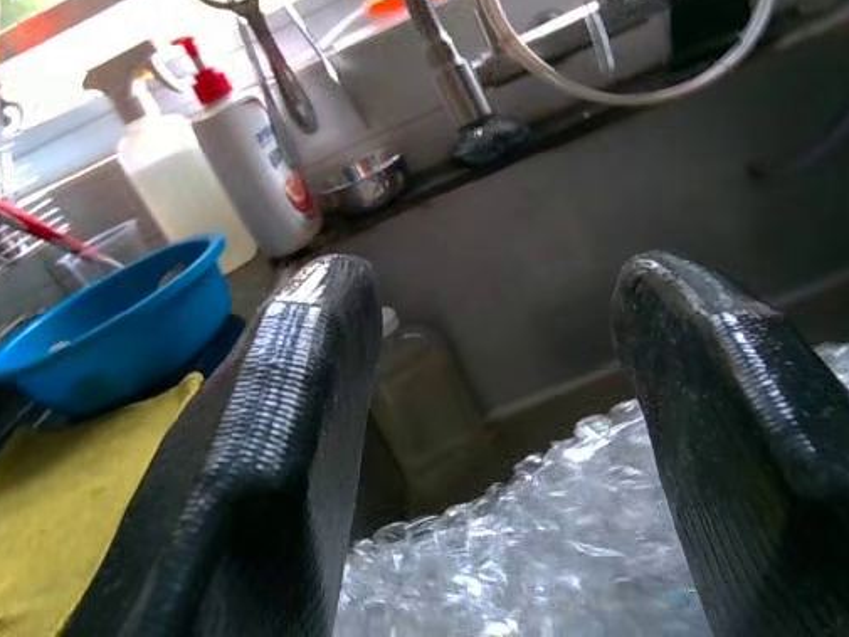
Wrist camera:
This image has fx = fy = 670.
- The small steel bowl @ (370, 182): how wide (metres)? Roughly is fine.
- 0.08 metres
